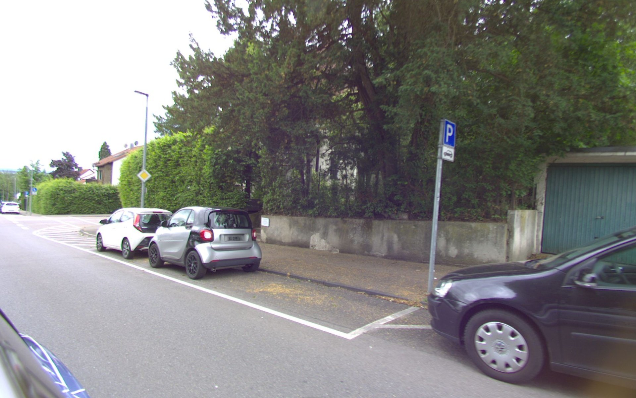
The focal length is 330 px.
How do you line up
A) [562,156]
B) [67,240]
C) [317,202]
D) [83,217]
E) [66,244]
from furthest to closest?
[83,217] → [67,240] → [66,244] → [317,202] → [562,156]

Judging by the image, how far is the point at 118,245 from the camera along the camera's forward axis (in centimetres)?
978

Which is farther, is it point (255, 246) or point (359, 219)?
point (359, 219)

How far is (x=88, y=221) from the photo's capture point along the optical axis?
103ft

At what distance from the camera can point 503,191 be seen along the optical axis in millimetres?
7279

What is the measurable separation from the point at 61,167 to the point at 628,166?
3735 inches

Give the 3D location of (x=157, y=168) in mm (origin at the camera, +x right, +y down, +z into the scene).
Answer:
(-8105, -1458, 17163)

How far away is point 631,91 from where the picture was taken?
6077 mm

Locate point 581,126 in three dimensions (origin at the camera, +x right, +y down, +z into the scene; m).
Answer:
(5.31, -1.37, 6.53)

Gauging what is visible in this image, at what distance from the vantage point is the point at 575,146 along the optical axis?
7977mm

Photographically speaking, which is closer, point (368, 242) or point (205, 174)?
point (368, 242)

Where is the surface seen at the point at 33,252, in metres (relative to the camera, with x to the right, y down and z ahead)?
(-8.98, 1.72, 10.62)

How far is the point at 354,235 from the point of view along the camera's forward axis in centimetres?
972

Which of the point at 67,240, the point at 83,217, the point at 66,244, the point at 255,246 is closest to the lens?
the point at 255,246

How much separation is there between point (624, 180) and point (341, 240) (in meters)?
7.08

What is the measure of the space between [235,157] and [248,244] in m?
6.54

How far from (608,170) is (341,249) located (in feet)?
22.9

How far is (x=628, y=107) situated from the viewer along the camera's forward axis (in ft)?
20.4

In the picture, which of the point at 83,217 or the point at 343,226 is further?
the point at 83,217

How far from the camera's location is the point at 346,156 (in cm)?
947

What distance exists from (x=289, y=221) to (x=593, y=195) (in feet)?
28.1

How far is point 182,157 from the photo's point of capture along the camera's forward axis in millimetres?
15793

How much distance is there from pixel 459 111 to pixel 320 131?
2.65 meters
